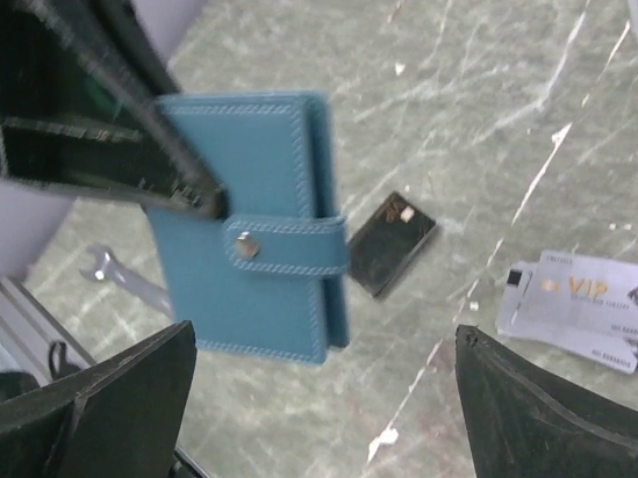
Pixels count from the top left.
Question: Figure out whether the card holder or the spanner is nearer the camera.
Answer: card holder

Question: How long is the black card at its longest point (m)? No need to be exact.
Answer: 0.08

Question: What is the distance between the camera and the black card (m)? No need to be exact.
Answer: 0.45

